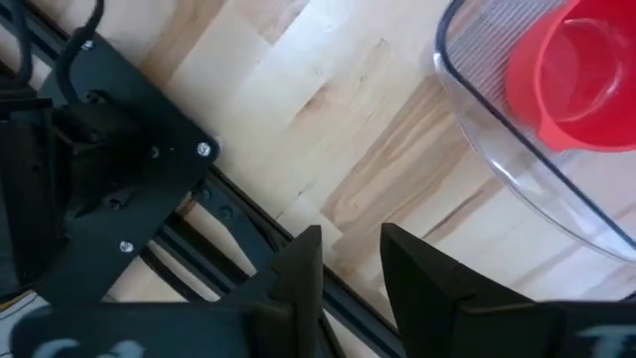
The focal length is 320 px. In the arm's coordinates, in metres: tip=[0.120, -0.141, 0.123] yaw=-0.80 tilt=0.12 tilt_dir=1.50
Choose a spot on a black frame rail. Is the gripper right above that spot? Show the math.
Black frame rail: pixel (238, 224)
Spot straight below the gripper: (350, 161)
Gap right in the picture ~ -0.079 m
Gap up in the picture ~ -0.041 m
Picture right, in the arm's axes = (cos(yaw), sin(yaw)) = (cos(-0.80), sin(-0.80)) = (0.697, -0.717)
Picture up, in the arm's axes = (-sin(yaw), cos(yaw)) = (0.717, 0.697)
Move = gap right * picture right + gap up * picture up = -0.079 * (0.697, -0.717) + (-0.041) * (0.717, 0.697) = (-0.084, 0.028) m
Goal = tip + move = (0.120, -0.141) + (-0.084, 0.028) = (0.036, -0.113) m
Distance to move = sqrt((-0.084)**2 + 0.028**2) = 0.089 m
Lined up (within 0.02 m)? 0.089 >= 0.02, so no
